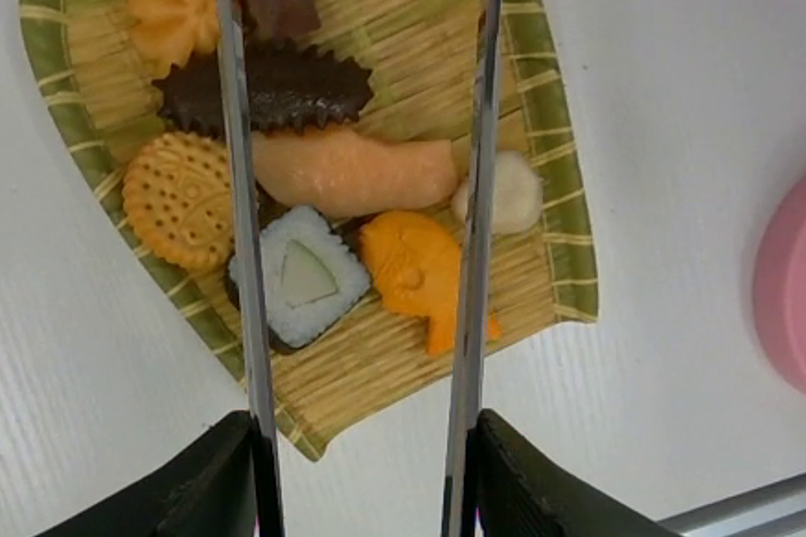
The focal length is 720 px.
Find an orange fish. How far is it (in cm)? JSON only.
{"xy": [411, 252], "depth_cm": 25.9}
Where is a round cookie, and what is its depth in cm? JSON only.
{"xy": [177, 205], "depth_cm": 24.3}
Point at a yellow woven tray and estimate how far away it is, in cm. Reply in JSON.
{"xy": [398, 11], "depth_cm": 26.2}
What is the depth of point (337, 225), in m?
0.27
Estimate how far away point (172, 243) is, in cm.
24.0
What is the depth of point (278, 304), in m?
0.25
